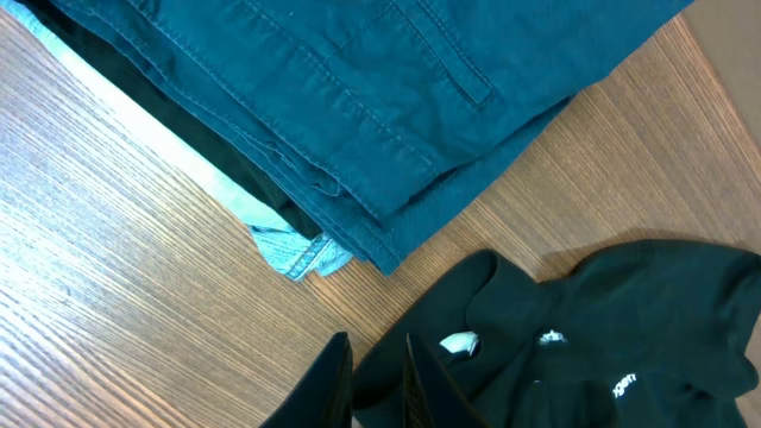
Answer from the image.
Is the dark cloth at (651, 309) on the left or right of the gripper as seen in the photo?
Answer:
right
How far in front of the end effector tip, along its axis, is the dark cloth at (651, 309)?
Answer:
around 8.3 in
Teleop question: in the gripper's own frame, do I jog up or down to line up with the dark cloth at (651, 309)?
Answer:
down
